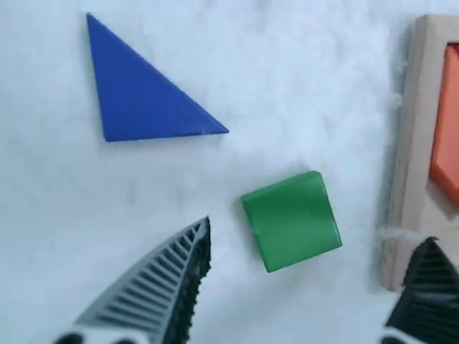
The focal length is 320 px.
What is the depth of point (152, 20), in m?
0.129
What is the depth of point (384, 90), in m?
0.144
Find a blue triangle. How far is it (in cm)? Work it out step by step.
Position in the image: (140, 97)
Edges: (104, 136), (158, 71)
Size in the image = sqrt((158 - 104)^2 + (136 - 71)^2) = 85 px
True size ≈ 3.3 cm
Depth = focal length * true size / size in the image = 320 * 3.3 / 85 = 12.4 cm
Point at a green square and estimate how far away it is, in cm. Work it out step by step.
Position in the image: (290, 221)
Edges: (254, 234), (331, 206)
Size in the image = sqrt((331 - 254)^2 + (234 - 206)^2) = 82 px
True size ≈ 3.6 cm
Depth = focal length * true size / size in the image = 320 * 3.6 / 82 = 14.0 cm
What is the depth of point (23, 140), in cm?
13.1
